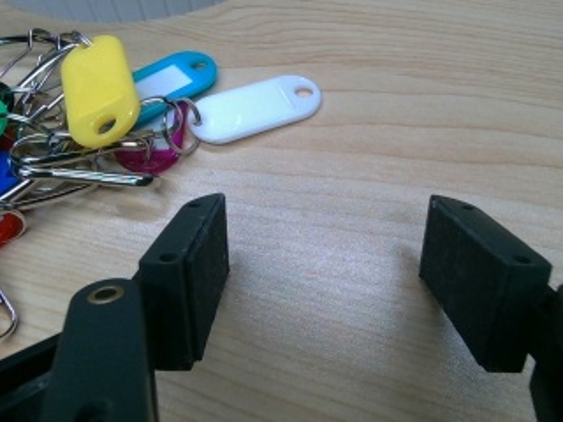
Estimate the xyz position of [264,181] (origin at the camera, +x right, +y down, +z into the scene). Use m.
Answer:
(-0.005, -0.009, 0.122)

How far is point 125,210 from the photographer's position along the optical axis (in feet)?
0.39

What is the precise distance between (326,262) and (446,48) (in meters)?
0.11

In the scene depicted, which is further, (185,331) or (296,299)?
(296,299)

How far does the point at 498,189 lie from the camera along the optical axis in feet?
0.39

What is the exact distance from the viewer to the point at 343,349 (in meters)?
0.10

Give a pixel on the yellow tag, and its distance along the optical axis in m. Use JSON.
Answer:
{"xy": [97, 87], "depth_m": 0.114}

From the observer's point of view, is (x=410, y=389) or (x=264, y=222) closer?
(x=410, y=389)

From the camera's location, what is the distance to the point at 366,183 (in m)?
0.12

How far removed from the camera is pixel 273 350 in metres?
0.10

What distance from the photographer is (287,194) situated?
120mm

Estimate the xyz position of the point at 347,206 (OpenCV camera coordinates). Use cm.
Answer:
(2.0, -0.1, 11.7)

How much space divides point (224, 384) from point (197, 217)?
43 millimetres

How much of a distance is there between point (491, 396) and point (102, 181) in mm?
118

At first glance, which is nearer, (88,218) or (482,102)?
(88,218)

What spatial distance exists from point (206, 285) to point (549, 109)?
0.448 ft

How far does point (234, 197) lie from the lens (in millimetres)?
119

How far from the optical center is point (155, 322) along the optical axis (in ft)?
0.22
